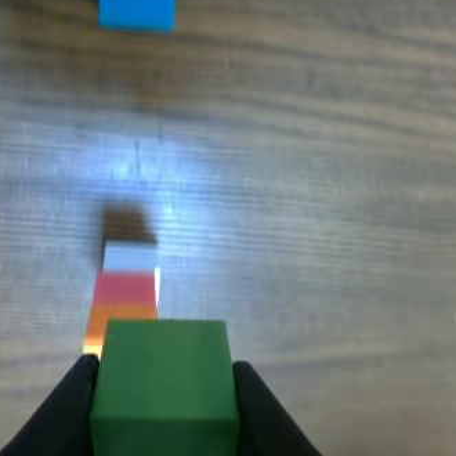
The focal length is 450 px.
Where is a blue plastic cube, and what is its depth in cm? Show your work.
Position in the image: (129, 17)
Endpoints: (100, 11), (174, 11)
Span in pixels = 174 - 100 = 74 px
True span ≈ 2.5 cm
Depth = focal length * true span / span in pixels = 450 * 2.5 / 74 = 15.2 cm
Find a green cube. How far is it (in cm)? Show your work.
Position in the image: (166, 406)
Endpoints: (93, 404), (235, 404)
Span in pixels = 235 - 93 = 142 px
True span ≈ 2.6 cm
Depth = focal length * true span / span in pixels = 450 * 2.6 / 142 = 8.2 cm
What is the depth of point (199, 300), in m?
0.241
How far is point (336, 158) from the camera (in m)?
0.209
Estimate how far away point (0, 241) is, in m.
0.220
